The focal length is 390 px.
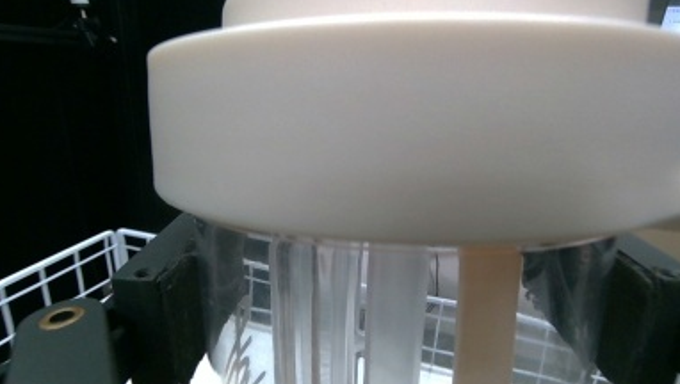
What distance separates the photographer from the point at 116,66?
3.846 feet

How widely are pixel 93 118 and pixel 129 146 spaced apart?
0.125 meters

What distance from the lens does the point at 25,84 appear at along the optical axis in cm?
102.6

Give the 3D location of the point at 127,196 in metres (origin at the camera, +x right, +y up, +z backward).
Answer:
(-0.704, -0.015, -1.300)

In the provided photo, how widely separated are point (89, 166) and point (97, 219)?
0.172 metres

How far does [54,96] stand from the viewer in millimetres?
1099

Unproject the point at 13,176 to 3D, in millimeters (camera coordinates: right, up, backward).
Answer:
(-847, 39, -1024)

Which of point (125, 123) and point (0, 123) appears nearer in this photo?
point (0, 123)

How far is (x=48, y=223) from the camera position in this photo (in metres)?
1.121

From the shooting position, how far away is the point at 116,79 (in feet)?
3.890

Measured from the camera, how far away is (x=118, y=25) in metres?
1.147

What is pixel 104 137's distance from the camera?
4.061 feet

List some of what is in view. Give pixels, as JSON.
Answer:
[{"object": "clear jar", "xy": [394, 331]}]

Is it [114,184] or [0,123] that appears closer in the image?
[0,123]

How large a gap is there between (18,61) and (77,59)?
157 millimetres

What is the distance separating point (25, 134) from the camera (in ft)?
3.416

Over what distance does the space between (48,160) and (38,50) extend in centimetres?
29.3
